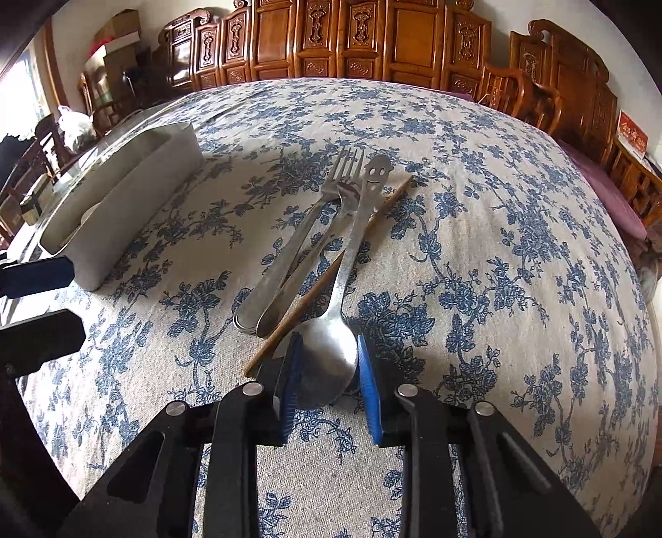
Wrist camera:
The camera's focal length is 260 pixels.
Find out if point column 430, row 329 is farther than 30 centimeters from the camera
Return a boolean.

false

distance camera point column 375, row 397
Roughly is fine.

0.08 meters

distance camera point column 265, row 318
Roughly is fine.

0.14 meters

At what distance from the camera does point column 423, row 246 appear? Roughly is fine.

0.17 meters

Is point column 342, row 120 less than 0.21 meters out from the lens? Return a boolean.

false

